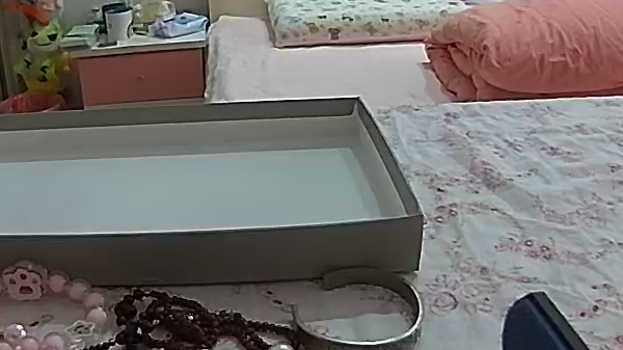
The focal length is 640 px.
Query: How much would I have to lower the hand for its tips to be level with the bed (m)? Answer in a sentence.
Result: The drop is 0.117 m.
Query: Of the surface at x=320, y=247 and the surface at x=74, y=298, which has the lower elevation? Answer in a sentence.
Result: The surface at x=74, y=298 is lower.
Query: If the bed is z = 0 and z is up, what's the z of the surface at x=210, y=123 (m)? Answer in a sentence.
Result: It's 0.018 m up.
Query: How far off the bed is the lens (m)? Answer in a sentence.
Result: It's 0.196 m up.
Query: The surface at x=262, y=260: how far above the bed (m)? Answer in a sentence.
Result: Its height is 0.015 m.
